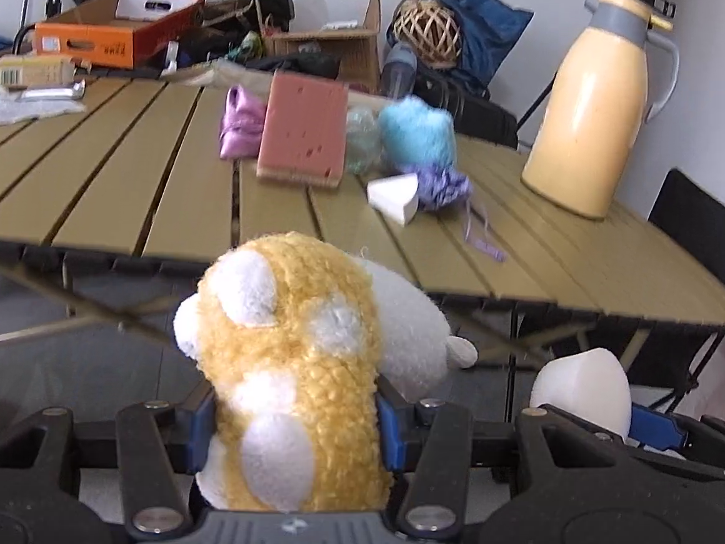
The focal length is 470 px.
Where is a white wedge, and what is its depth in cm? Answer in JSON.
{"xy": [394, 198], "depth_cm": 37.9}
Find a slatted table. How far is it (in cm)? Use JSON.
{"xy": [111, 189], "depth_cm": 33.8}
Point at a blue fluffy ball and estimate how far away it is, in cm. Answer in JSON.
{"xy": [415, 132], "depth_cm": 41.5}
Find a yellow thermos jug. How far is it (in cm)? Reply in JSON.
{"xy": [590, 101], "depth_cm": 48.7}
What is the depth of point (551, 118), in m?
0.546
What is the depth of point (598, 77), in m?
0.472
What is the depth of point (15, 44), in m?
0.704
